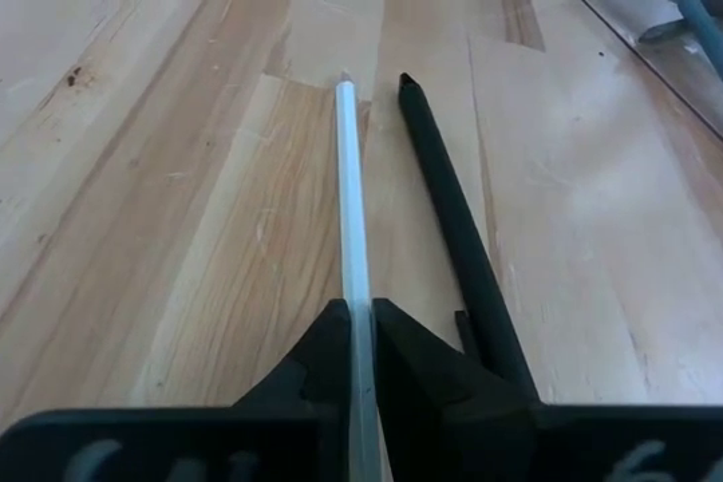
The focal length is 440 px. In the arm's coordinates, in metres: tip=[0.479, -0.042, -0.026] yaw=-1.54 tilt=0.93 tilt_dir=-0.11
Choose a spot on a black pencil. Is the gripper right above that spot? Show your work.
Black pencil: pixel (457, 228)
Spot straight below the gripper: (357, 321)
Gap right in the image ≈ 0.017 m
Gap up in the image ≈ 0.013 m
Image right, in the arm's axes = (cos(yaw), sin(yaw)) = (cos(-1.54), sin(-1.54)) = (0.031, -1.000)
Image up, in the arm's axes = (-sin(yaw), cos(yaw)) = (1.000, 0.031)
Move = gap right × image right + gap up × image up = 0.017 × (0.031, -1.000) + 0.013 × (1.000, 0.031) = (0.014, -0.017) m
New position = tip + move = (0.479, -0.042) + (0.014, -0.017) = (0.493, -0.059) m
Length of the move = √(0.014² + (-0.017)²) = 0.022 m
Lined up (within 0.02 m)? 0.022 ≥ 0.02, so no
